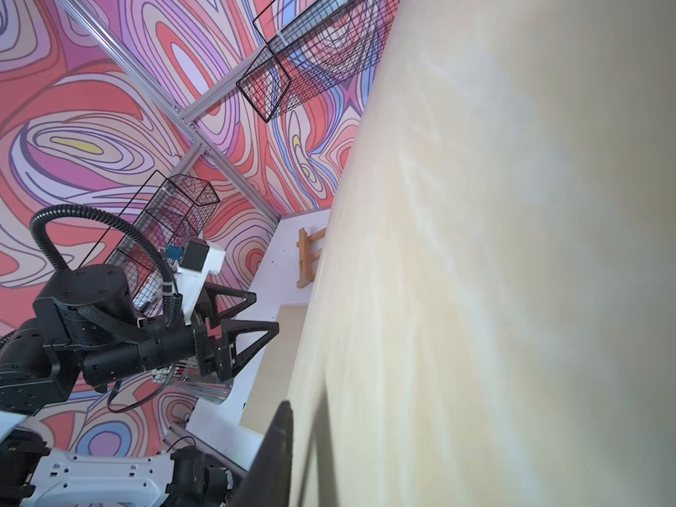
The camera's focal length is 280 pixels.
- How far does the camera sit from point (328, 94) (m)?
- I'd say 0.709 m.
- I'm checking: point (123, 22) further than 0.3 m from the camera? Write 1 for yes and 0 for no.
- 1
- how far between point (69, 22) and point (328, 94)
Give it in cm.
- Straight line: 66.7 cm.
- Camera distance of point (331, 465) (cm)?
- Estimated at 6.5 cm.
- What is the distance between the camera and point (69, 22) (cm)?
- Close to 66.7 cm.
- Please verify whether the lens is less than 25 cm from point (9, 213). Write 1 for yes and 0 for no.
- 0
